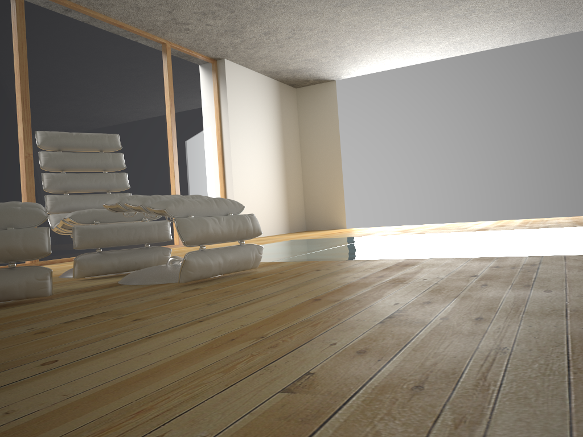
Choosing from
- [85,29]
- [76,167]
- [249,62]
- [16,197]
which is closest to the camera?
[76,167]

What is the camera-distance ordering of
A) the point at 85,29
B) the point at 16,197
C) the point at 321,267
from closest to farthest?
1. the point at 321,267
2. the point at 16,197
3. the point at 85,29

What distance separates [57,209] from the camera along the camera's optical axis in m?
3.24

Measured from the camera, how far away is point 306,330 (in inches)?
47.4

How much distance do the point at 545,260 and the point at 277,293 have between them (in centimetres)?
124

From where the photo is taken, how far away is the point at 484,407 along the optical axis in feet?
2.23

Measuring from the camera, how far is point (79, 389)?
0.88 m

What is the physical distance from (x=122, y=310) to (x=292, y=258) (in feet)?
5.58

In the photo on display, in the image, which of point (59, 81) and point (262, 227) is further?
point (262, 227)

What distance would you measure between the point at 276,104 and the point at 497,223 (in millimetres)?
3777

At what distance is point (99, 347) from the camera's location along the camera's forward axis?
1173 millimetres

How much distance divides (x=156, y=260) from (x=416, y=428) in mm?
2558

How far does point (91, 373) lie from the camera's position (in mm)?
969

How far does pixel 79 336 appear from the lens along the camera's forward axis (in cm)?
132

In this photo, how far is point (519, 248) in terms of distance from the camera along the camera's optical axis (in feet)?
9.39

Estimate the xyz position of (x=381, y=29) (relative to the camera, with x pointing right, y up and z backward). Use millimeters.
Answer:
(1084, 2105, -6100)

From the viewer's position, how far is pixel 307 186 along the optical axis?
28.1 ft

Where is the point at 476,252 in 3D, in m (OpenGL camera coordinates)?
(1.02, -0.27, -2.78)

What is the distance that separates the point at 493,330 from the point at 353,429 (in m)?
0.56

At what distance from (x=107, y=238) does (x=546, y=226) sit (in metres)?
4.01

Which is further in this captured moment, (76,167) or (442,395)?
(76,167)

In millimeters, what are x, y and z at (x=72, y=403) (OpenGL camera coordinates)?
(-351, -321, -807)

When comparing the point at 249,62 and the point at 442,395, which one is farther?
the point at 249,62
